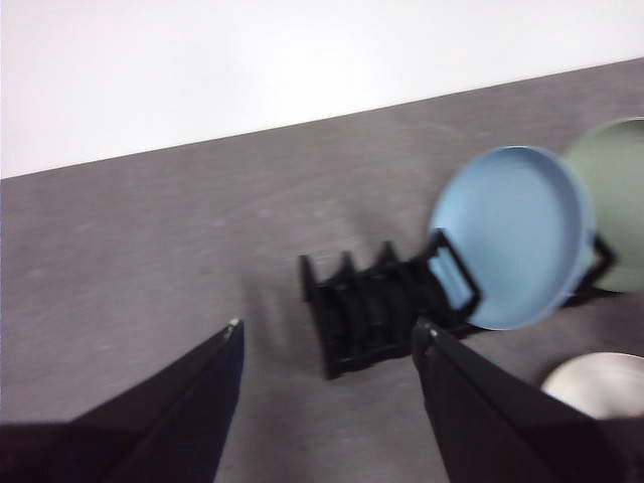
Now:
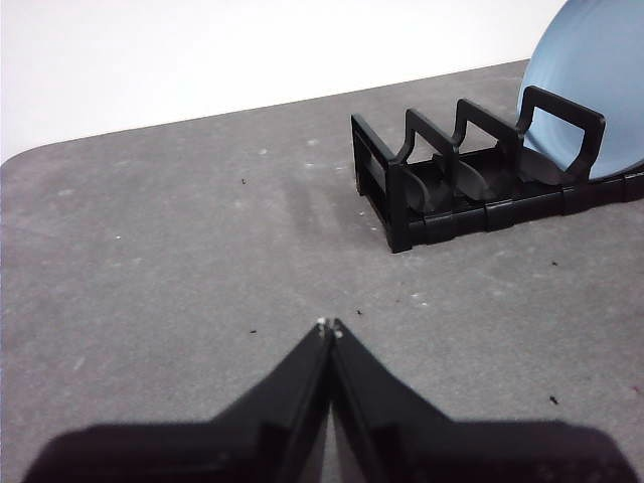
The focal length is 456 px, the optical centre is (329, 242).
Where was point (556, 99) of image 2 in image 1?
[456, 255]
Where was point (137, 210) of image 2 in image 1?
[115, 307]
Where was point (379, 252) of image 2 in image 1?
[318, 378]
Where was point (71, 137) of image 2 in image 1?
[23, 171]
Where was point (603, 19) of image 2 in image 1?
[502, 181]
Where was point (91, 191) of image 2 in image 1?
[65, 272]
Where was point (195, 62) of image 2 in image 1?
[144, 103]
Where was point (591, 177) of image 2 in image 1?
[469, 322]
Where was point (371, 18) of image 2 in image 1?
[318, 61]
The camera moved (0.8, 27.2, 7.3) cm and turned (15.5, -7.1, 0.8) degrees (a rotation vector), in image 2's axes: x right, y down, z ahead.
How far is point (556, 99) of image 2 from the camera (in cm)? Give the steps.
Match in image 1: (456, 255)
Lens distortion: small
Corrected for the turn = (456, 255) rotated by (-15.5, 7.1, -0.8) degrees = (528, 384)
Disparity in y = 384 − 99 = 285 px
Pixels from centre = 384 − 242 = 142 px
Depth = (focal length × move down − pixels from centre × move ahead) ÷ disparity = (456 × 27.2 − 142 × 7.3) ÷ 285 = (12403.2 − 1036.6) ÷ 285 = 11366.6 ÷ 285 = 39.9 cm
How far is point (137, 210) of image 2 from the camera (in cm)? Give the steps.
Match in image 1: (115, 307)
Lens distortion: small
Corrected for the turn = (115, 307) rotated by (-15.5, 7.1, -0.8) degrees = (169, 437)
Disparity in y = 437 − 210 = 227 px
Pixels from centre = 437 − 242 = 195 px
Depth = (focal length × move down − pixels from centre × move ahead) ÷ disparity = (456 × 27.2 − 195 × 7.3) ÷ 227 = (12403.2 − 1423.5) ÷ 227 = 10979.7 ÷ 227 = 48.4 cm
